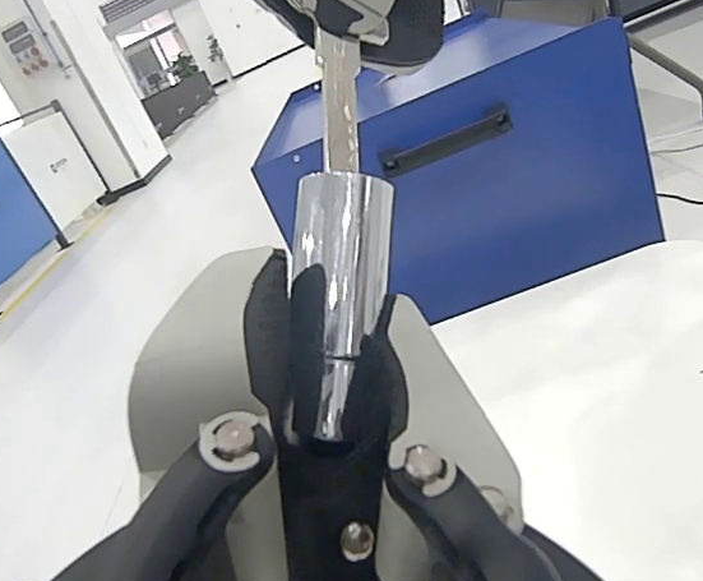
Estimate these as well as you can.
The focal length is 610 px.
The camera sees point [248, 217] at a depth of 146.5 inches.
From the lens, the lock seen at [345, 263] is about 4.5 inches away.
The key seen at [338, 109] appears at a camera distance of 5.2 inches.
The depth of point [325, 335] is 4.4 inches.
